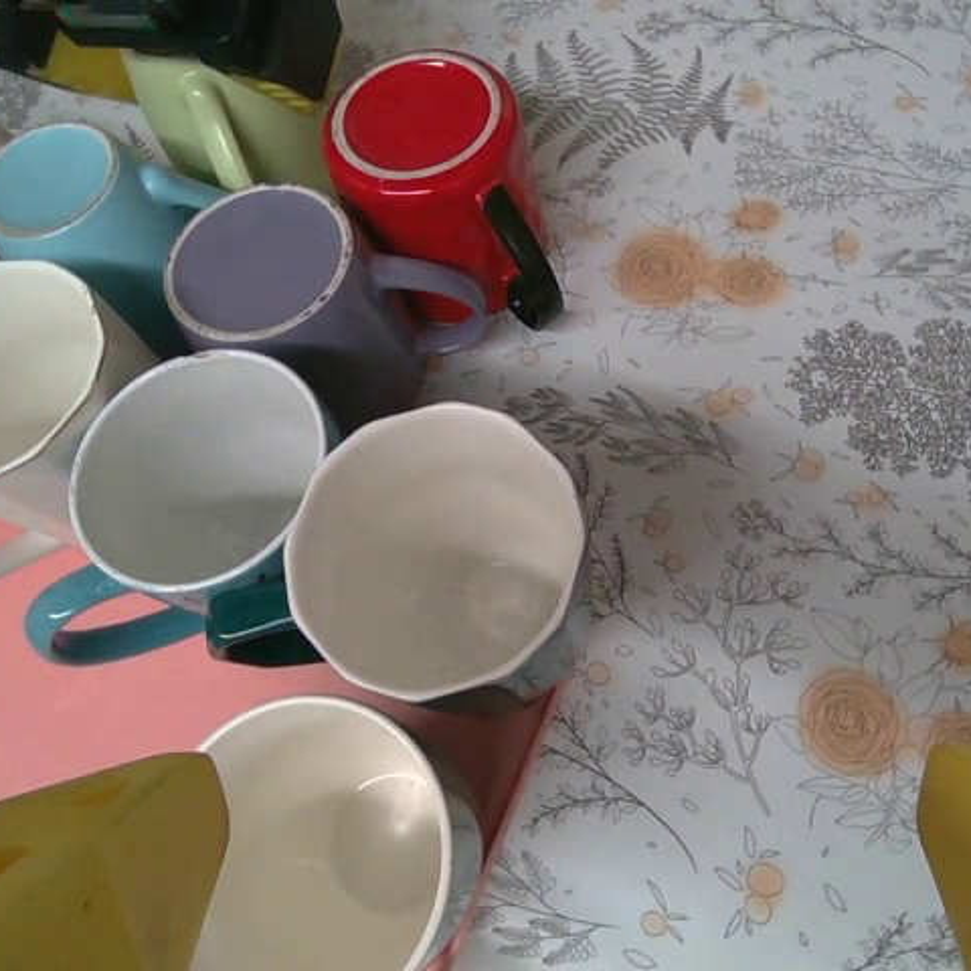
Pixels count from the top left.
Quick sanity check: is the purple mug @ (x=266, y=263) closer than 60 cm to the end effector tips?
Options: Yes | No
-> Yes
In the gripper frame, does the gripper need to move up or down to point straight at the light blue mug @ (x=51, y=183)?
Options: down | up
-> up
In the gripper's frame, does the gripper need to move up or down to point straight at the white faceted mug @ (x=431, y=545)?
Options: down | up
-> down
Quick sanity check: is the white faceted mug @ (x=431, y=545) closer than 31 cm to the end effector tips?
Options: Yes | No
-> Yes
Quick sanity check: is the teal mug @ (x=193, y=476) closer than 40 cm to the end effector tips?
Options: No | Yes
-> Yes
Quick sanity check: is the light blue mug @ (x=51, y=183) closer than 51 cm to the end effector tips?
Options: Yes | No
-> Yes
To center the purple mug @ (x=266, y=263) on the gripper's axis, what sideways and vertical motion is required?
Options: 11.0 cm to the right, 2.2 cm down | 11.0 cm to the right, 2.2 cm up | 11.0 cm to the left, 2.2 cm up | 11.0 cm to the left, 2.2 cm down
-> 11.0 cm to the left, 2.2 cm up
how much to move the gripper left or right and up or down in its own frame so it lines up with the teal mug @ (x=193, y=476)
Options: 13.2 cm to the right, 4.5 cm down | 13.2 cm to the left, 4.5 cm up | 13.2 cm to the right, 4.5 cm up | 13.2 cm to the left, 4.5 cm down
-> 13.2 cm to the left, 4.5 cm down
